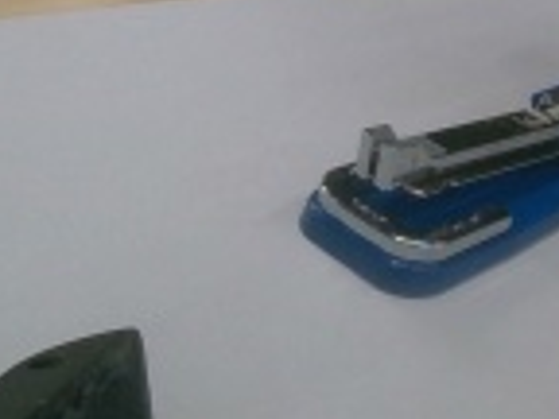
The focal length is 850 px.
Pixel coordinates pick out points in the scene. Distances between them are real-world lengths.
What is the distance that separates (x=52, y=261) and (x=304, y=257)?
0.072 meters

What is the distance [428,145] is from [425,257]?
38mm

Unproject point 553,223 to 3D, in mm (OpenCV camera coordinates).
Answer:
(98, 4, 294)

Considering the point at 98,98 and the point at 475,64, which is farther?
the point at 475,64

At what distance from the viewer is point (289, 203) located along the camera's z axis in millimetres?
299

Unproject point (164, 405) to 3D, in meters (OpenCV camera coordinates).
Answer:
(-0.027, 0.048, 0.212)

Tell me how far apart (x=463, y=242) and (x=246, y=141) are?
0.349ft

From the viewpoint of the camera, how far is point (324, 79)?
39.3 cm

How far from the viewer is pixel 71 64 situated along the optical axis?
1.230 ft

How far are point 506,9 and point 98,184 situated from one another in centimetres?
30.8

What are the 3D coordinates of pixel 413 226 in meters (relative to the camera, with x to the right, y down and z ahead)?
(0.042, 0.005, 0.260)

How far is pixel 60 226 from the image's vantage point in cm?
27.6

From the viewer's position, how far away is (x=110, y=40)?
1.314 feet

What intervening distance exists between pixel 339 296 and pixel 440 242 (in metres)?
0.035

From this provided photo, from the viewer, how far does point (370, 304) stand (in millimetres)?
251

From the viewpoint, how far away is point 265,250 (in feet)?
0.895

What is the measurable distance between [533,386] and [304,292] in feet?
0.240

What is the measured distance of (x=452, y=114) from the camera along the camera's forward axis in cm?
37.5

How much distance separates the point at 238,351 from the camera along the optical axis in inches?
9.10
